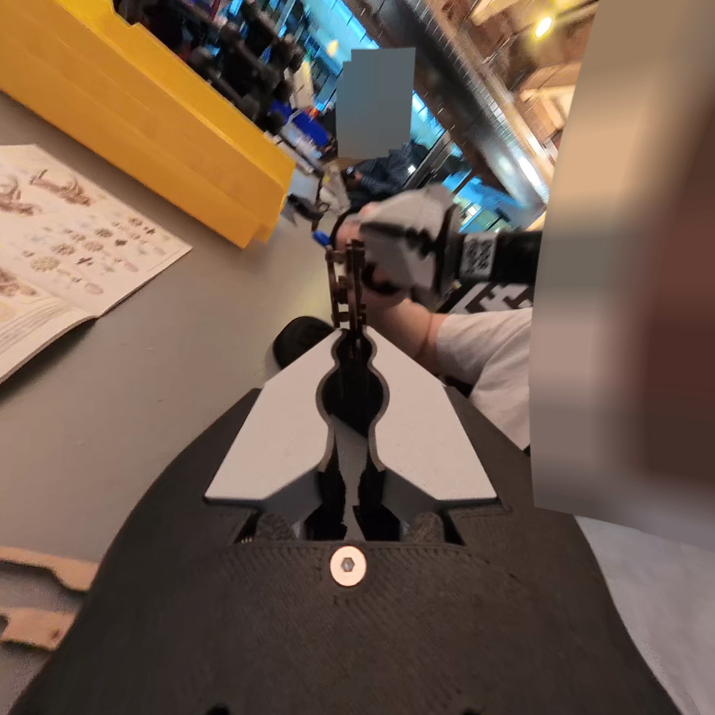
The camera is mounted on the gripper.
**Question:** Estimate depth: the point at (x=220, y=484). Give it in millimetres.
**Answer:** About 67 mm.

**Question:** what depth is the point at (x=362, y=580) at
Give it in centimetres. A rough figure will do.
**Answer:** About 5 cm.

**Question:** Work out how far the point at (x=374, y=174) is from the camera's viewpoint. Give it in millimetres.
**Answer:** About 1665 mm.

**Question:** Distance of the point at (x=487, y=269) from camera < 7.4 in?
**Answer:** No.

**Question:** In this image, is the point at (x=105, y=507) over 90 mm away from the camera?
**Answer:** Yes.

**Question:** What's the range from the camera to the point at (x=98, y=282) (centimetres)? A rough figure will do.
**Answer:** About 22 cm.

